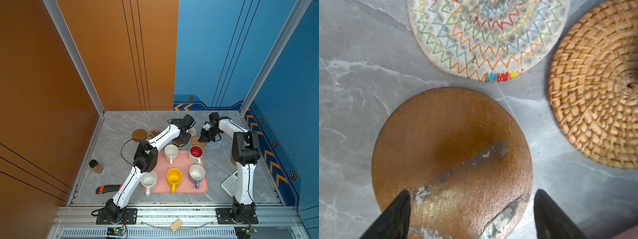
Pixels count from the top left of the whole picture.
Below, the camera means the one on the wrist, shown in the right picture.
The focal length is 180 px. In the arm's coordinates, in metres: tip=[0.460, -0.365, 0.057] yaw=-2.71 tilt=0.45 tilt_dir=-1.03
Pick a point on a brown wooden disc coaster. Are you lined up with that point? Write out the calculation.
Brown wooden disc coaster: pixel (453, 140)
Where the gripper would land: (473, 178)
Gap right in the image ≈ -0.013 m
Gap up in the image ≈ 0.024 m
Image right, in the arm's axes = (cos(yaw), sin(yaw)) = (cos(-2.71), sin(-2.71)) = (-0.908, -0.418)
Image up, in the arm's axes = (-sin(yaw), cos(yaw)) = (0.418, -0.908)
Move = gap right · image right + gap up · image up = -0.013 · (-0.908, -0.418) + 0.024 · (0.418, -0.908) = (0.022, -0.016) m
New position = tip + move = (0.460, -0.365) + (0.022, -0.016) = (0.482, -0.381) m
Length of the move = √(0.022² + (-0.016)²) = 0.027 m
Lined up (within 0.02 m)? 0.027 ≥ 0.02, so no
